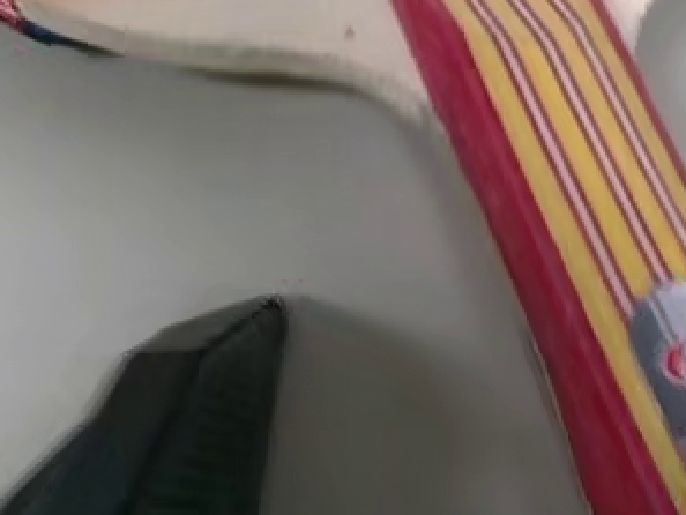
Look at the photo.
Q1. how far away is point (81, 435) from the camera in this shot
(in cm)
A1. 7.3 cm

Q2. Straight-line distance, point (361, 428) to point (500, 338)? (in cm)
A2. 2.0 cm

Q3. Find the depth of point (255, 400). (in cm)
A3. 9.1 cm

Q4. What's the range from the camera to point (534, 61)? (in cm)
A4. 9.8 cm

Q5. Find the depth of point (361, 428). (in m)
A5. 0.102 m

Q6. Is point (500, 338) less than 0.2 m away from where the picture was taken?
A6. yes

